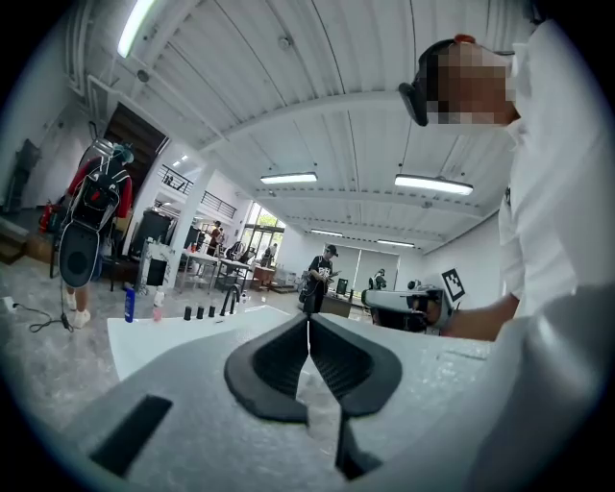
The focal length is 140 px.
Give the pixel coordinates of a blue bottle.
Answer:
(130,304)

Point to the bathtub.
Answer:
[145,342]

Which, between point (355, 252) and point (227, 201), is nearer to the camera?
point (355, 252)

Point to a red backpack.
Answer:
[97, 216]

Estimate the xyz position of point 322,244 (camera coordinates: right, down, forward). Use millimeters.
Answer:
(499, 62, 4992)

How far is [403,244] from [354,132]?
12.717 feet

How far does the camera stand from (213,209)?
231.74 inches

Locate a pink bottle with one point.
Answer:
(157, 306)

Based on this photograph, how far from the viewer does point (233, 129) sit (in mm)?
1785

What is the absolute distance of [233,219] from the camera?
5714 millimetres

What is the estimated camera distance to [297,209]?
15.134 ft

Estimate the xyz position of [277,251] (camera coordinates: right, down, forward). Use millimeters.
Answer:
(-1153, 320, 5355)

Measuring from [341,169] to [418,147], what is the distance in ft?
4.204

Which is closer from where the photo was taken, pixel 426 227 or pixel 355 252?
pixel 426 227

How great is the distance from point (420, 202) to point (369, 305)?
124.89 inches

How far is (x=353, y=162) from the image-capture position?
7.048 feet

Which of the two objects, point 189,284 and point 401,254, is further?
point 401,254

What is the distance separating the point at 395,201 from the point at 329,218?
238.9 centimetres

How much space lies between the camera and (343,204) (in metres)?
3.578

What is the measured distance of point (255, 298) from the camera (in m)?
3.626

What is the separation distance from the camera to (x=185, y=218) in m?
2.330
